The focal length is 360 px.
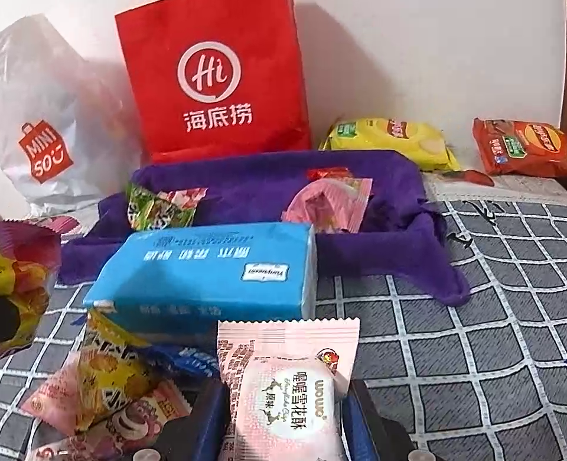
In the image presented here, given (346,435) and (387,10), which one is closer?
(346,435)

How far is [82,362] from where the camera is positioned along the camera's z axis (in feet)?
0.603

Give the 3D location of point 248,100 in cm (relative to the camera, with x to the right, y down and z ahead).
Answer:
(-4.5, -17.1, 45.3)

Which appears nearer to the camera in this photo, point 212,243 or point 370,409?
point 370,409

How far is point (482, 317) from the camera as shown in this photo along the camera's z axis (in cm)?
23.3

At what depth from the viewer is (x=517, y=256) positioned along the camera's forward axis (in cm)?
28.9

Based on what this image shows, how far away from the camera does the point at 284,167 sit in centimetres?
46.1

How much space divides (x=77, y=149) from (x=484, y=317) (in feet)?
1.744

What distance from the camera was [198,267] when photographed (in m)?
0.231

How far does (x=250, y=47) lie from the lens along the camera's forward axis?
16.32 inches

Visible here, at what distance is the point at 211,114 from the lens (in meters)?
0.470

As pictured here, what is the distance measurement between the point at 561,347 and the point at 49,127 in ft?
2.078

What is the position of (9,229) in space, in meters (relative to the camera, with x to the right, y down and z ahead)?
(-0.131, -0.007, 0.139)

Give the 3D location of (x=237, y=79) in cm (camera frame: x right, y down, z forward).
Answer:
(-5.9, -19.7, 44.1)

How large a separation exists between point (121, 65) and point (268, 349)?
1.971 ft

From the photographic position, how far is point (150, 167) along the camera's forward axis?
19.17 inches

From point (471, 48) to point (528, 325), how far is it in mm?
464

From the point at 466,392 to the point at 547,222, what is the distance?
261 millimetres

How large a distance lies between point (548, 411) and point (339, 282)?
0.614 ft

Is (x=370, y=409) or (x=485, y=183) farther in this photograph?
(x=485, y=183)

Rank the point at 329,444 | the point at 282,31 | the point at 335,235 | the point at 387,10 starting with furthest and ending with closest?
1. the point at 387,10
2. the point at 282,31
3. the point at 335,235
4. the point at 329,444

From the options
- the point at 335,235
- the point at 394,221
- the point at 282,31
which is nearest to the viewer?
the point at 335,235

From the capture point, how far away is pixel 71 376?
20.5 cm
